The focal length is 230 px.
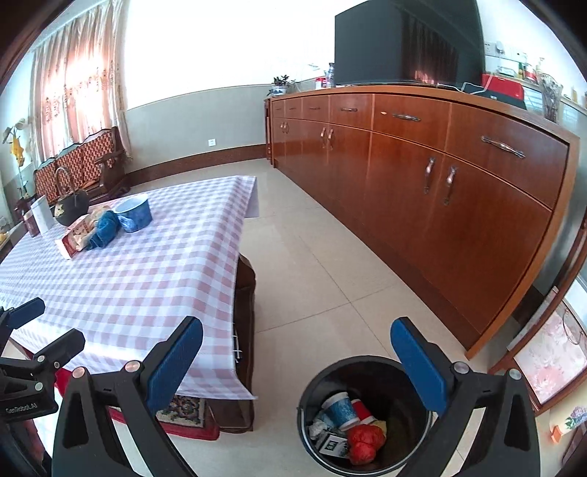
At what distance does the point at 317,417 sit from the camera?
0.46 metres

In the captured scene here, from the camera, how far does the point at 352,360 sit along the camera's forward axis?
1.252 ft

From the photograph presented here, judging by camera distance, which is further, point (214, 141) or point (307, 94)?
point (214, 141)

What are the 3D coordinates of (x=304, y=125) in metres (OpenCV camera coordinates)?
(0.060, -0.877, 1.376)

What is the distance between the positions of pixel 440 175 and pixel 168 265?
752mm

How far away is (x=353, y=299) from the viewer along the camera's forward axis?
2.706ft

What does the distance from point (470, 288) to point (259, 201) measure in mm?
1367

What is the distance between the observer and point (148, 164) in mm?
2172

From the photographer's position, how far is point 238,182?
0.56 m

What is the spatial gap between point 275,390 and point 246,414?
0.608 feet

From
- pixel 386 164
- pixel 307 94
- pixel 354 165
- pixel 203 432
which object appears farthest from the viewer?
pixel 307 94

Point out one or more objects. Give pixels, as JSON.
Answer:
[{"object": "black bin", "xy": [306, 415]}]

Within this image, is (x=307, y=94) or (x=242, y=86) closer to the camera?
(x=307, y=94)

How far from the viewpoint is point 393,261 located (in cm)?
92.3

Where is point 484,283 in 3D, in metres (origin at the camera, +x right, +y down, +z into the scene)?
(0.566, 0.090, 0.497)

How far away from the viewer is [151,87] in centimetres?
164.9

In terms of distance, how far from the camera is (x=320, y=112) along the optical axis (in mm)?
1147

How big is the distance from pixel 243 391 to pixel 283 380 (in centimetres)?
42.0
